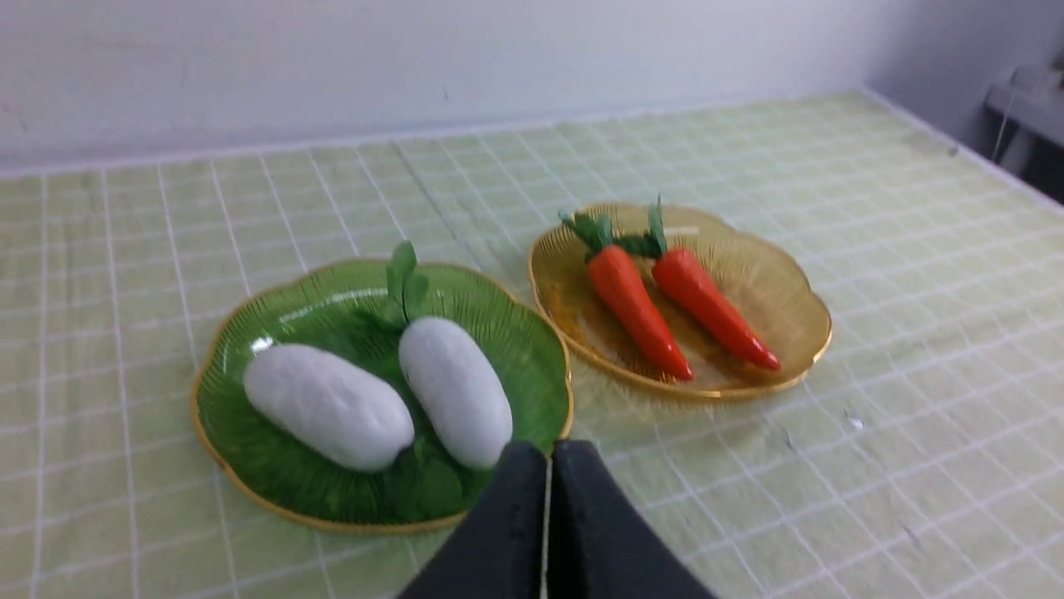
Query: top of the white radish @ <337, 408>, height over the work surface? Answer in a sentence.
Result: It reaches 0.054 m.
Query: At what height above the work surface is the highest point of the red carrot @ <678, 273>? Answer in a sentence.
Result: It reaches 0.041 m.
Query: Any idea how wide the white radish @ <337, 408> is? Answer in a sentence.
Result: I'd put it at 0.057 m.
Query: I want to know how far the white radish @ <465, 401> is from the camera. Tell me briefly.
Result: 0.476 m.
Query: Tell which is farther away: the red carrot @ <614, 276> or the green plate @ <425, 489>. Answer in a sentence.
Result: I'd go with the red carrot.
